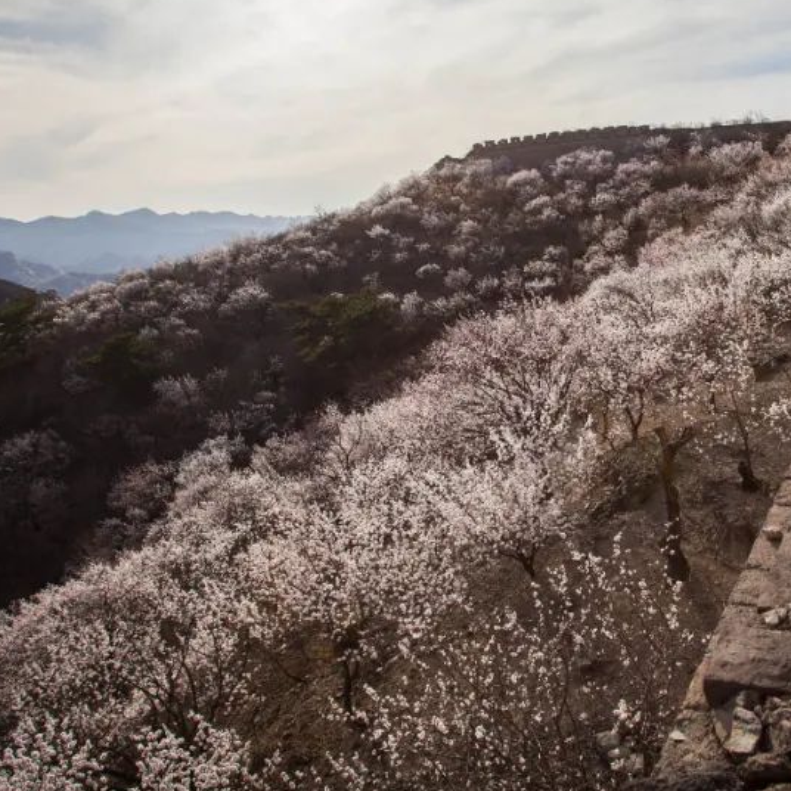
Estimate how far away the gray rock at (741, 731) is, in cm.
321.1
